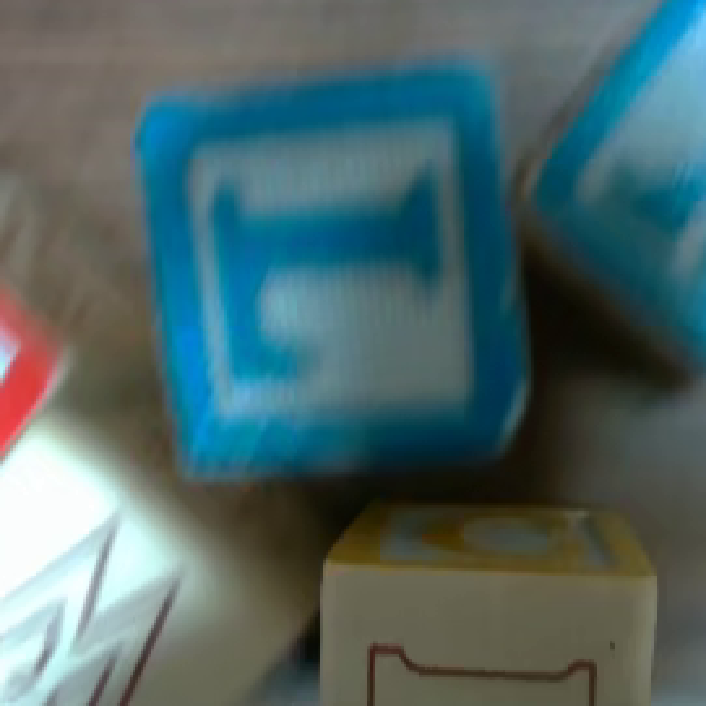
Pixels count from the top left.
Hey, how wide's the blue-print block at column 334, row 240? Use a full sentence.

To grasp the blue-print block at column 334, row 240, the gripper must open about 3.1 cm.

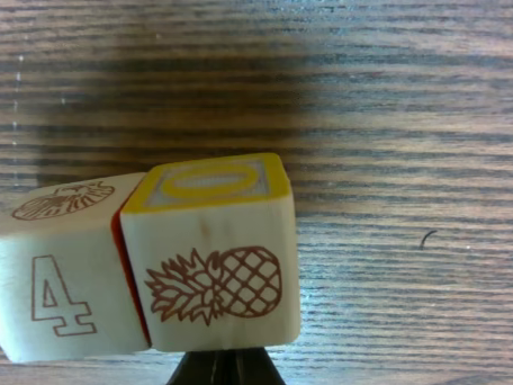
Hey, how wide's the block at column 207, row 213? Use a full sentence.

To grasp the block at column 207, row 213, the gripper must open about 2.8 cm.

